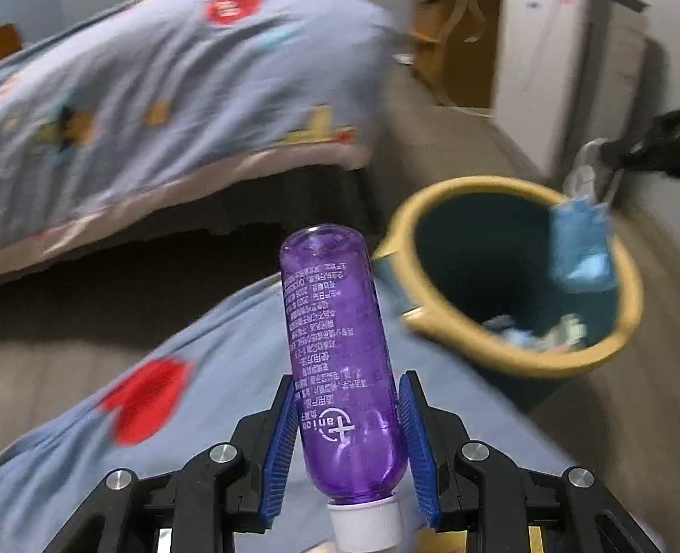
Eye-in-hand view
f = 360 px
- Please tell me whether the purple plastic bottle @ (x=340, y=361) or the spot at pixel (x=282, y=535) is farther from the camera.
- The spot at pixel (x=282, y=535)
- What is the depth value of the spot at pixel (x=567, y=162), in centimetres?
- ~74.9 centimetres
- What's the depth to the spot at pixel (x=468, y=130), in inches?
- ~43.6 inches
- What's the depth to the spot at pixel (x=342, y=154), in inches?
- ~12.9 inches
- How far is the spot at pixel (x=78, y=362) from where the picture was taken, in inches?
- ~21.9 inches
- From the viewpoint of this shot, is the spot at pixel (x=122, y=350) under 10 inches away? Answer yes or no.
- No
